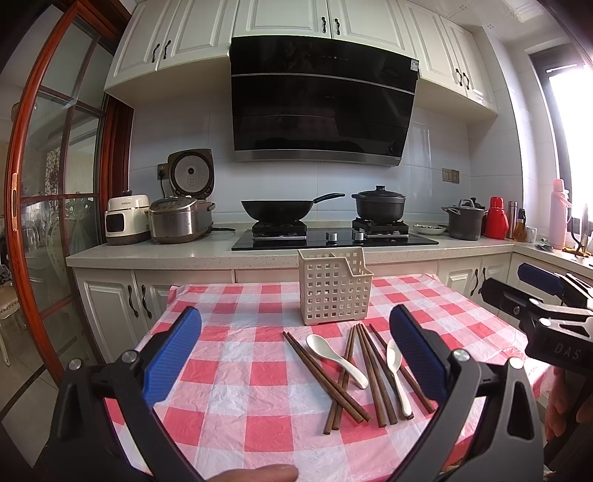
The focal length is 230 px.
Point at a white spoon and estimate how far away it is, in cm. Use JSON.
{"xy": [318, 343], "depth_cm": 37.8}
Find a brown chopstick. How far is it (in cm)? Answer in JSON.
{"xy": [336, 392], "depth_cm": 25.5}
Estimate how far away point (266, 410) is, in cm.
23.8
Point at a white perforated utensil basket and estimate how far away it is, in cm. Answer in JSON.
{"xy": [334, 278], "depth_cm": 43.5}
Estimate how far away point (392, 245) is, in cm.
77.8
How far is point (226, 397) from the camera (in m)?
0.256
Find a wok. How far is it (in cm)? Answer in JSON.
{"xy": [268, 211], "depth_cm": 85.8}
